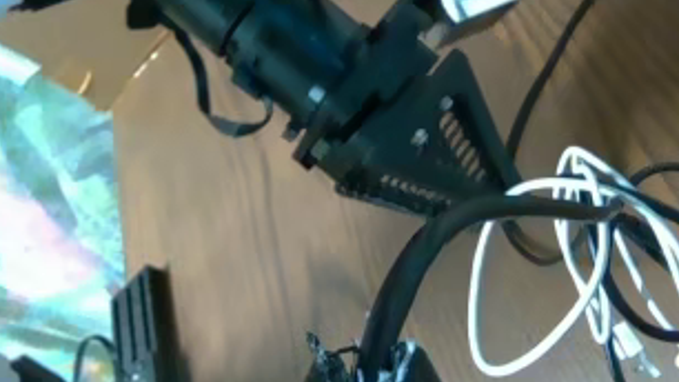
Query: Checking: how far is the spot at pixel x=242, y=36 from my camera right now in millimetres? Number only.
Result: 321
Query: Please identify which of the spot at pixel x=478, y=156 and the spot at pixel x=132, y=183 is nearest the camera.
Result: spot at pixel x=478, y=156
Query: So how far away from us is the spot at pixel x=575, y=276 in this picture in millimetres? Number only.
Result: 384
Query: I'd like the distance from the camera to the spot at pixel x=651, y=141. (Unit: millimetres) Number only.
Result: 407
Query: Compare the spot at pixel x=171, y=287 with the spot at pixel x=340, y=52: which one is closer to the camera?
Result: spot at pixel x=340, y=52
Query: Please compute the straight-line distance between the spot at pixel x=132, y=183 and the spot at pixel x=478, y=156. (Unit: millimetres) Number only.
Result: 594
